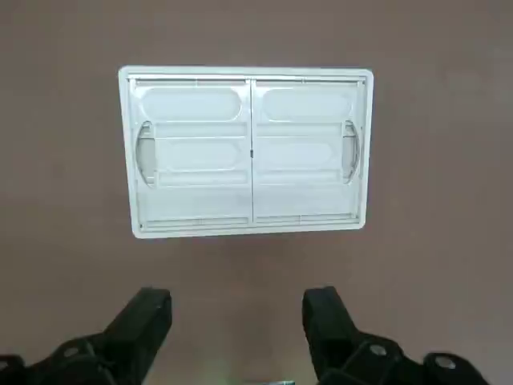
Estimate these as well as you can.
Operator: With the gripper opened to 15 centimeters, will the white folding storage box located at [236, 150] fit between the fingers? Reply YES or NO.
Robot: NO
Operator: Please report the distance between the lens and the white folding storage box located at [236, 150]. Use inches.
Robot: 20.9 inches
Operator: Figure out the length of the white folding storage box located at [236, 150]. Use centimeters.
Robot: 41.7 centimeters
